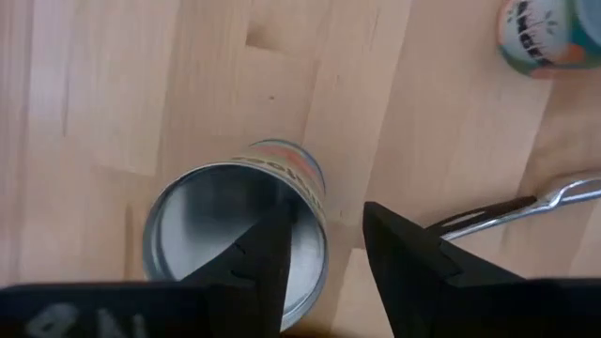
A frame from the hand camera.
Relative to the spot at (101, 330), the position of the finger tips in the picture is higher.
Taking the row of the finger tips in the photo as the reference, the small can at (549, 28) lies above it.
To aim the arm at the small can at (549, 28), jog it 10.9cm to the right and 6.8cm up.
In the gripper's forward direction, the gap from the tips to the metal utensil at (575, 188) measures 7.3cm.
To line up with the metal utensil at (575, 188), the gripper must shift right.
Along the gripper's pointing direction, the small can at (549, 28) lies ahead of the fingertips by 6.2cm.
